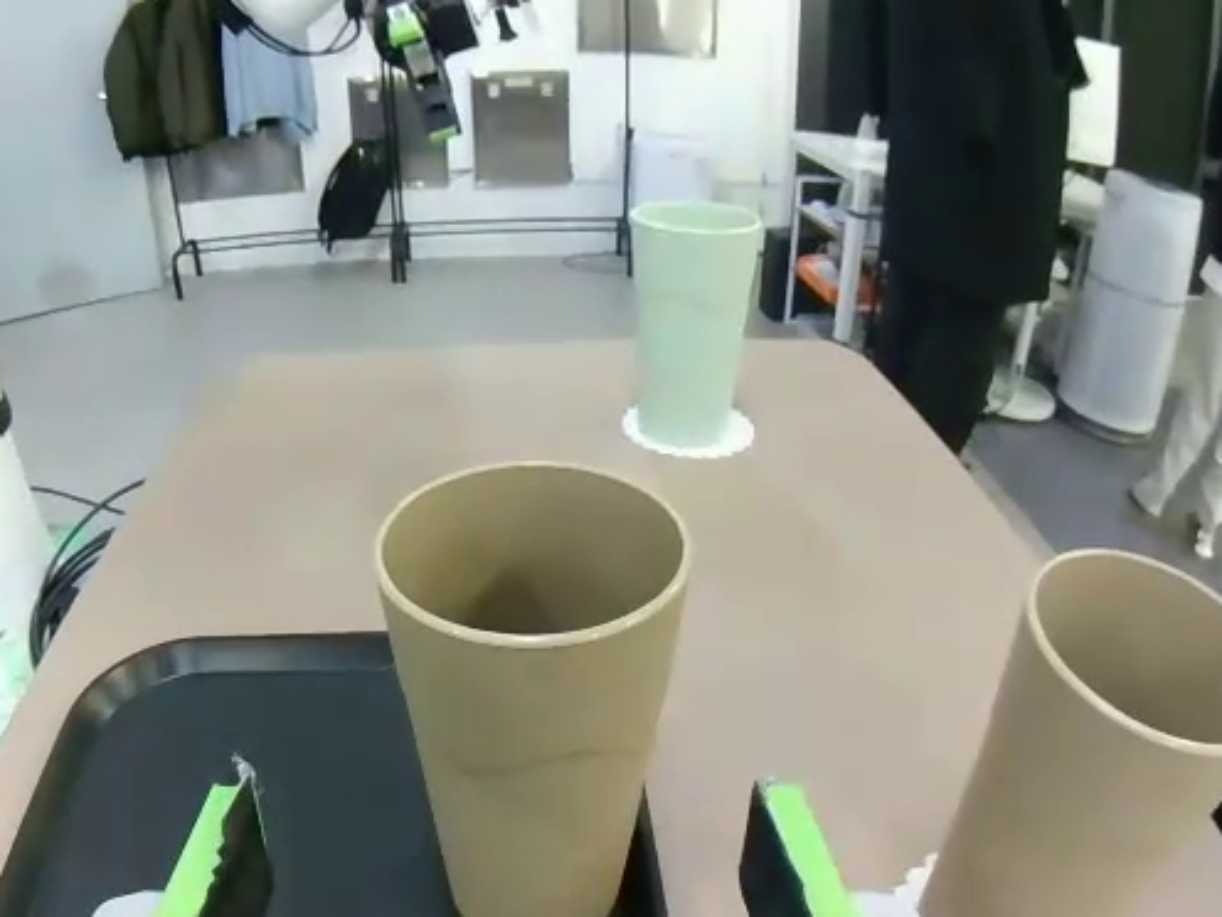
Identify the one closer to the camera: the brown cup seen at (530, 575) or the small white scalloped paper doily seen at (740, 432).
The brown cup
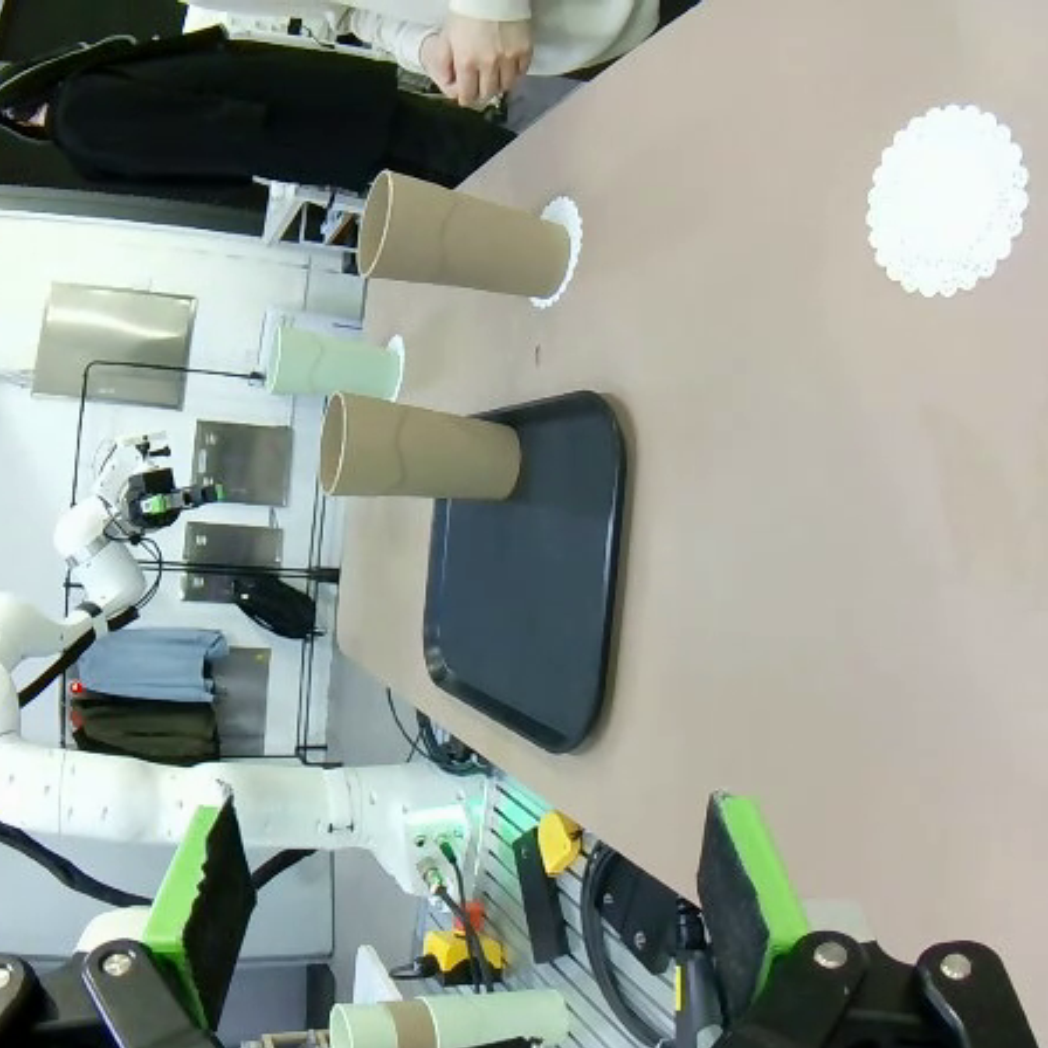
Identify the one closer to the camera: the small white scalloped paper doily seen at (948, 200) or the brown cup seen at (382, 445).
The small white scalloped paper doily
